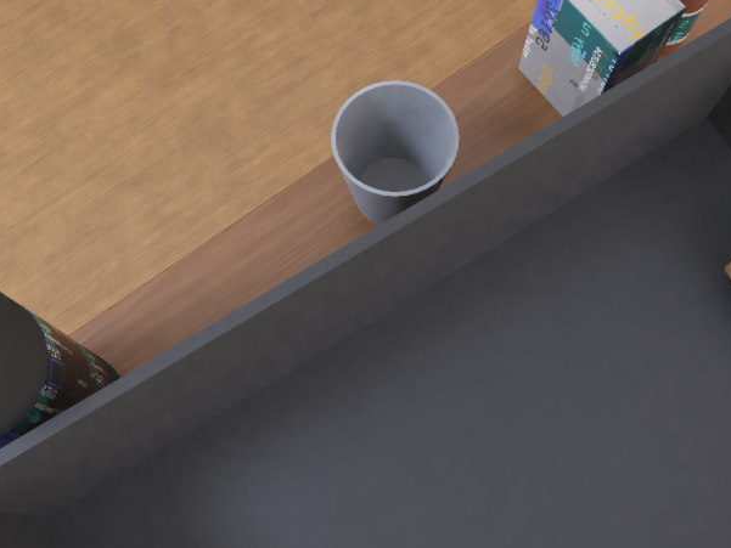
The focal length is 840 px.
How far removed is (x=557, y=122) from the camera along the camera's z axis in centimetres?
49.7

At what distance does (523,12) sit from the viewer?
5.437 feet

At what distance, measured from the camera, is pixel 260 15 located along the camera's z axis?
166.6 centimetres

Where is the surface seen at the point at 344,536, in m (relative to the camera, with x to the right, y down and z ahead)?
(-0.014, 0.183, 0.588)

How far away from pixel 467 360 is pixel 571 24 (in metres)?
0.251

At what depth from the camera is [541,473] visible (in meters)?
0.598

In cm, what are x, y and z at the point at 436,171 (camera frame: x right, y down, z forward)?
(5.3, -7.7, 63.7)

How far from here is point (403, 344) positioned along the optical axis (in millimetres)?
629

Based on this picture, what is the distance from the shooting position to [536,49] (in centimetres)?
65.5

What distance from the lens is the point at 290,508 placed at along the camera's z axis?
594 mm

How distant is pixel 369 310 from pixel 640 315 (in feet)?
0.675

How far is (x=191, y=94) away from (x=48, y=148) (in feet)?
0.940

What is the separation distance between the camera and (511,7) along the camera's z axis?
1.661 metres

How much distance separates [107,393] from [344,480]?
0.209 metres

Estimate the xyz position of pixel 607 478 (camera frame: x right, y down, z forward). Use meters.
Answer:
(0.171, 0.144, 0.597)

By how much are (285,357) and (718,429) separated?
12.36 inches

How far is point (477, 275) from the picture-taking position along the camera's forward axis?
644 millimetres

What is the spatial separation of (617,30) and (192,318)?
0.368 m
